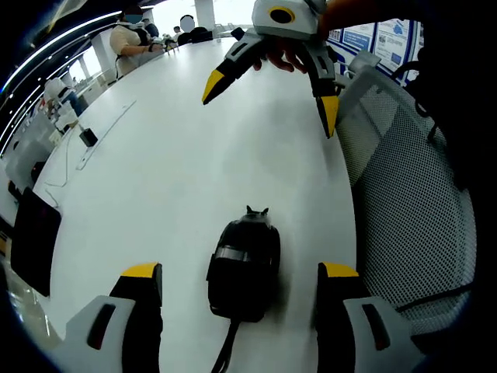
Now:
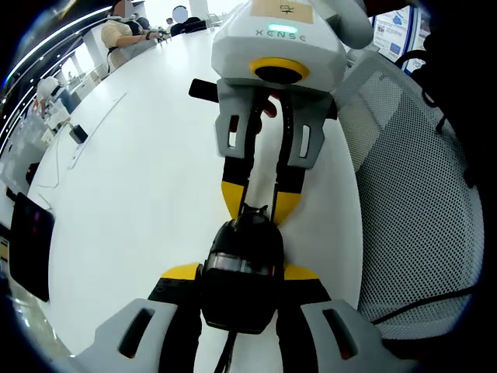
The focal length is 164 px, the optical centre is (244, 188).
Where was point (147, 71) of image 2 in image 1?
[155, 78]
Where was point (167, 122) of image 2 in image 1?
[176, 129]
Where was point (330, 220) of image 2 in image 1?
[327, 223]
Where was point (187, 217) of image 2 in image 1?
[195, 218]
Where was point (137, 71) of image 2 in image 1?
[146, 77]
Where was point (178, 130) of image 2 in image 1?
[187, 137]
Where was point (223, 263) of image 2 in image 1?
[228, 254]
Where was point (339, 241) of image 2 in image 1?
[336, 242]
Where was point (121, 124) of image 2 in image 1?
[131, 129]
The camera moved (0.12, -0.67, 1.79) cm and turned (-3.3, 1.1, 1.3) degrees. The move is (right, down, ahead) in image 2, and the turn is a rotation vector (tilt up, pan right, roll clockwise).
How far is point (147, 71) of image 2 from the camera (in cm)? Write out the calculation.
Same point in image 1: (155, 78)
Lens distortion: too large to triangulate
Depth ≈ 46.0 cm
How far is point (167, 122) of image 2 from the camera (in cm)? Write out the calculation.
Same point in image 1: (176, 129)
Lens distortion: too large to triangulate
Depth ≈ 26.7 cm
